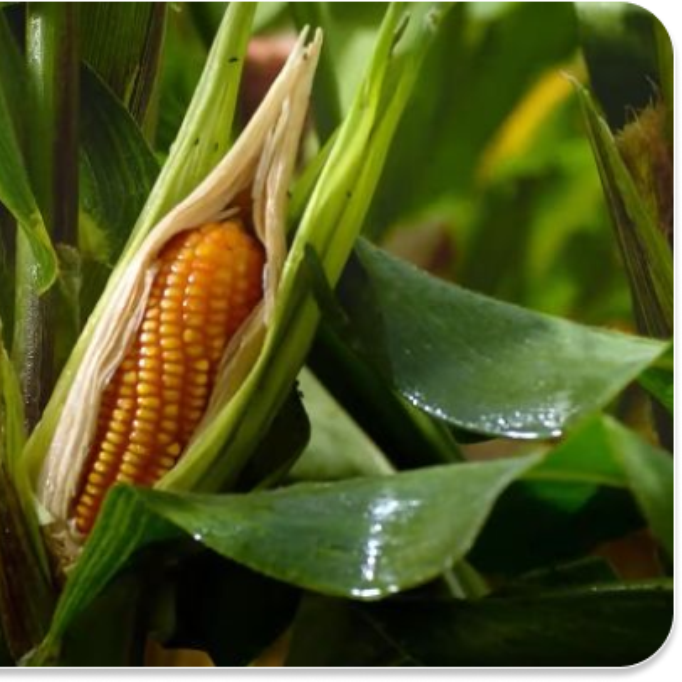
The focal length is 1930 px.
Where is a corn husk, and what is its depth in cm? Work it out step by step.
Pixel: (138, 272)
Edge pixels: (47, 540), (320, 36)
Span in the image = √((320 - 47)² + (540 - 36)²) = 573 px
Physical span ≈ 26.0 cm
Depth = focal length × physical span / span in the image = 1930 × 26.0 / 573 = 87.6 cm
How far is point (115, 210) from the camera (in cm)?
89.1
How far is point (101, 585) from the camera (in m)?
0.866
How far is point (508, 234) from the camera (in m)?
0.909
